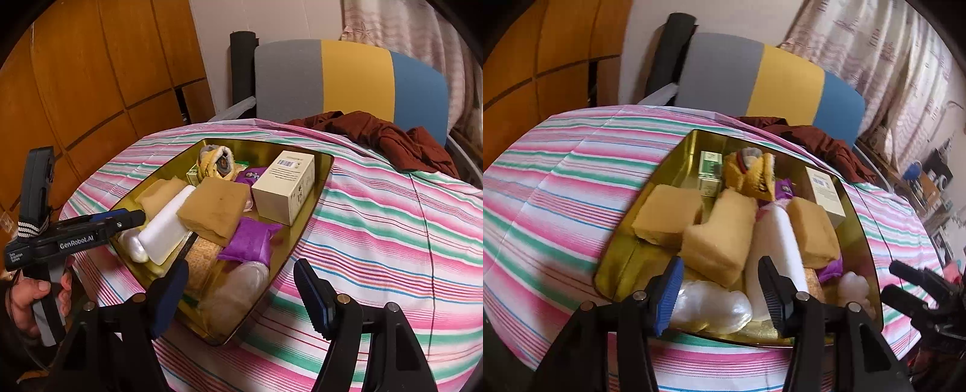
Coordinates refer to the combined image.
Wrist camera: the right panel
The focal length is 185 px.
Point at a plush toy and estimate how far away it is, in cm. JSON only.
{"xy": [750, 174], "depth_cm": 20.6}
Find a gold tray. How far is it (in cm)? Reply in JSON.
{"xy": [624, 238], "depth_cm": 14.4}
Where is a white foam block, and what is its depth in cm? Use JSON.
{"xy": [774, 242], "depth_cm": 15.2}
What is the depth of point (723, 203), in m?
0.167
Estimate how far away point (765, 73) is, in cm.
72.3
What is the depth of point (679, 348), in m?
0.120
